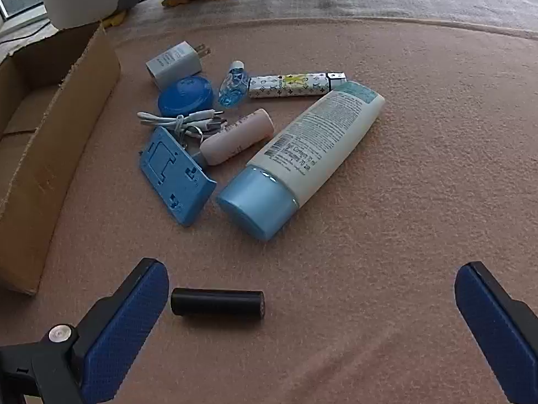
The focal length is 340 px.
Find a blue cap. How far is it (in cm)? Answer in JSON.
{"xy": [260, 204], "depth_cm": 18.7}
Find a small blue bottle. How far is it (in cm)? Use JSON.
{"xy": [233, 89], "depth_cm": 25.9}
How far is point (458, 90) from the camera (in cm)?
27.7
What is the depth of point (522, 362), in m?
0.06
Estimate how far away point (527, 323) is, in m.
0.07
